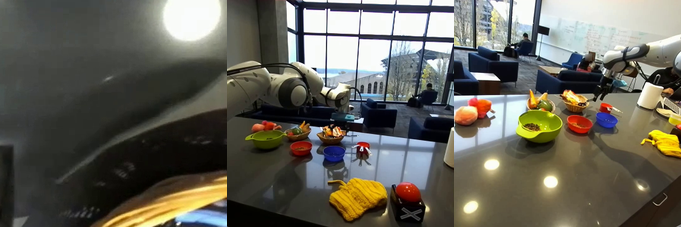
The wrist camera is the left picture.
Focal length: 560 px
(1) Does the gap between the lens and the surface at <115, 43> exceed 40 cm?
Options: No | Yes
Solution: No
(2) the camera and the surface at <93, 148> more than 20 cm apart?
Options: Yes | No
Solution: Yes
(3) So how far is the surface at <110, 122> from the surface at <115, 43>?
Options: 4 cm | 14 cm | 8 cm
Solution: 4 cm
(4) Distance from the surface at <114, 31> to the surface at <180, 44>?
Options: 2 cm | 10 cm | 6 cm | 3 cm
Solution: 3 cm
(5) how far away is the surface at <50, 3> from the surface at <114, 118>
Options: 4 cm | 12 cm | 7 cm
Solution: 7 cm
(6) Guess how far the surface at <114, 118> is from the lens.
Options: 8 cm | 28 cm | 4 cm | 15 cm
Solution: 28 cm
